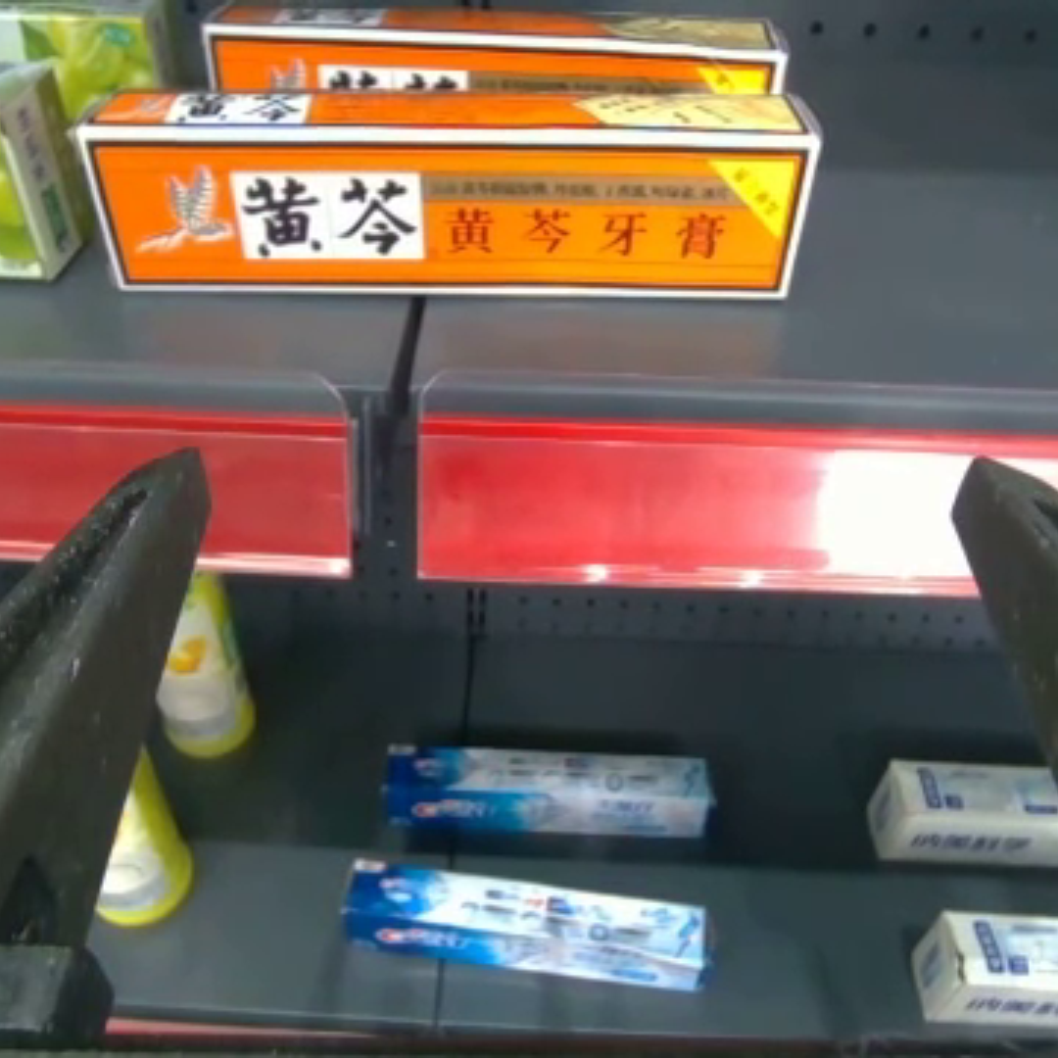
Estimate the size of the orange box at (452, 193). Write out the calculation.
Actual size ≈ 18.8 cm
Opposite edges: (95, 190), (806, 196)
Size in pixels = √((806 - 95)² + (196 - 190)²) = 711 px
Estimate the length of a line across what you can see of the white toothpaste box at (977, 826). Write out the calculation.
Actual size ≈ 6.0 cm
Opposite edges: (976, 861), (980, 764)
Size in pixels = √((980 - 976)² + (861 - 764)²) = 97 px
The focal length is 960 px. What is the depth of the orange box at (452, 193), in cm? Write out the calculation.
Depth = focal length × actual size / size in pixels = 960 × 18.8 / 711 = 25.4 cm
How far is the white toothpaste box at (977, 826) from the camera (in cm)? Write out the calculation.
Depth = focal length × actual size / size in pixels = 960 × 6.0 / 97 = 59.4 cm
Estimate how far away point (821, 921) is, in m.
0.585
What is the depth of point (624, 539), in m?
0.243
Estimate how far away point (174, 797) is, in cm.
63.3
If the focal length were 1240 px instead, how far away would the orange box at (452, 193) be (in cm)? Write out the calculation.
Depth = focal length × actual size / size in pixels = 1240 × 18.8 / 711 = 32.8 cm
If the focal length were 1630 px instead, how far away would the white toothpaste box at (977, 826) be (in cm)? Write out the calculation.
Depth = focal length × actual size / size in pixels = 1630 × 6.0 / 97 = 100.8 cm
